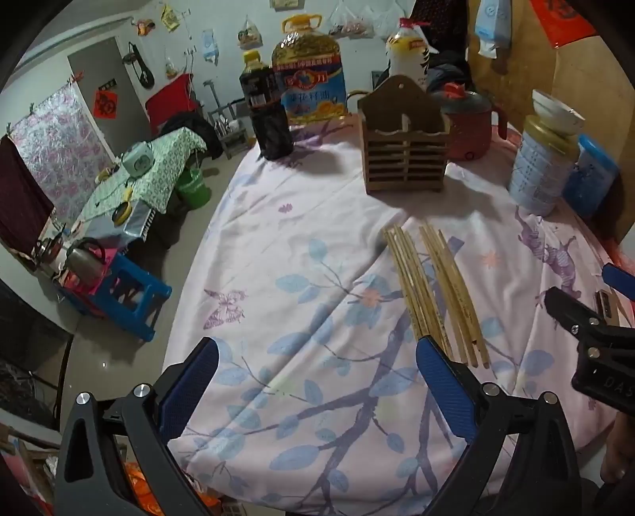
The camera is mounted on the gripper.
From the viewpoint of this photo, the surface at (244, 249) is 37.3 cm away.
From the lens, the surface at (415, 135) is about 30.8 cm away.
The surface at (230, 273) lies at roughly 35.0 cm from the camera.
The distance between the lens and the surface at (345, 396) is 23.8 cm.
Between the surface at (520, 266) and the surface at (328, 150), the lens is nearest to the surface at (520, 266).
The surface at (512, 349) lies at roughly 22.6 cm from the camera.
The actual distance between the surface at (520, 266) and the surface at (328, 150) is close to 45.2 cm.
